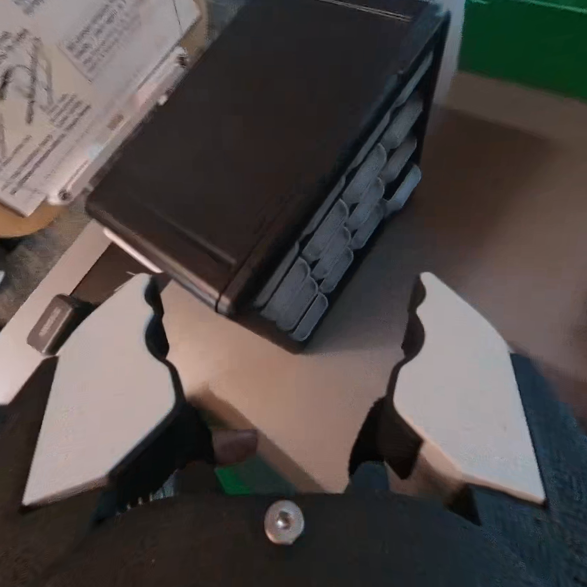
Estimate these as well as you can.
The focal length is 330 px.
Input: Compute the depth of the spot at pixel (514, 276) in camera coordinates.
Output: The distance between the camera and the spot at pixel (514, 276) comes out to 37.3 centimetres.
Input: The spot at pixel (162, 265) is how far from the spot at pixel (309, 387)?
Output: The distance separating the spot at pixel (309, 387) and the spot at pixel (162, 265) is roughly 23.3 centimetres.
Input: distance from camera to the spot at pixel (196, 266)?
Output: Relative to the camera, the spot at pixel (196, 266) sits at a depth of 21.1 centimetres.
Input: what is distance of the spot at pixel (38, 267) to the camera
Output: The camera sees the spot at pixel (38, 267) at a depth of 150.1 centimetres.
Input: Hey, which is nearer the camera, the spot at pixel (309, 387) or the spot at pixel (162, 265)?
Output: Weighing the spot at pixel (309, 387) against the spot at pixel (162, 265) for camera distance, the nearer is the spot at pixel (162, 265).
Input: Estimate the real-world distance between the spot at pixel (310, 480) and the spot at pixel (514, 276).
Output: A string stretched from the spot at pixel (310, 480) to the spot at pixel (514, 276) would measure 31.7 centimetres.
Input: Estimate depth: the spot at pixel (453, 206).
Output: Seen from the camera, the spot at pixel (453, 206) lies at a depth of 41.2 centimetres.
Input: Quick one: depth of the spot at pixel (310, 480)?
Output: The z-distance from the camera to the spot at pixel (310, 480) is 35.7 centimetres.
